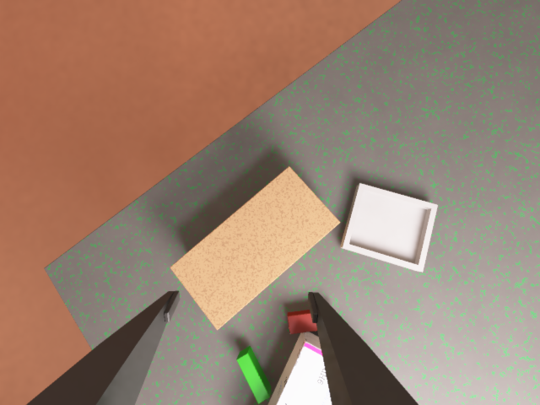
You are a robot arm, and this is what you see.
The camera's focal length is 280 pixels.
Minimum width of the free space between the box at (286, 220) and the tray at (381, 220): 2.3cm
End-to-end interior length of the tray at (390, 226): 10.5cm
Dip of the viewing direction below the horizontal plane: 80°
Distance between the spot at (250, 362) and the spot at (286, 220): 21.1cm
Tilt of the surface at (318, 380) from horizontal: 0°
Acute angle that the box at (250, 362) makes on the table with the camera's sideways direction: 60°
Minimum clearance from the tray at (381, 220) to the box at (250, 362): 20.6cm
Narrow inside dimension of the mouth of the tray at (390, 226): 8.9cm
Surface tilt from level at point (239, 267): 0°
